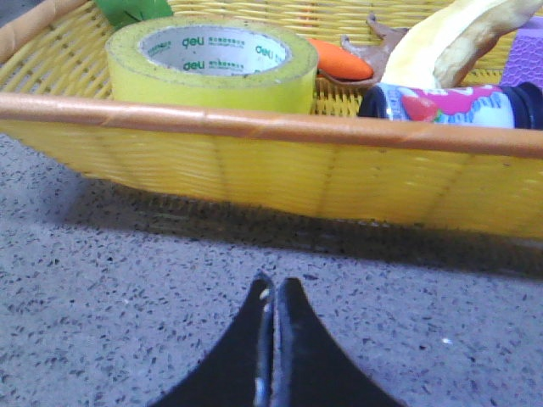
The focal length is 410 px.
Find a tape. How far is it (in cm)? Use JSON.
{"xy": [236, 64], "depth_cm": 26.8}
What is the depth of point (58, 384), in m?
0.134
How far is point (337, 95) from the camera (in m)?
0.316
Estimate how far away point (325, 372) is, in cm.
7.0
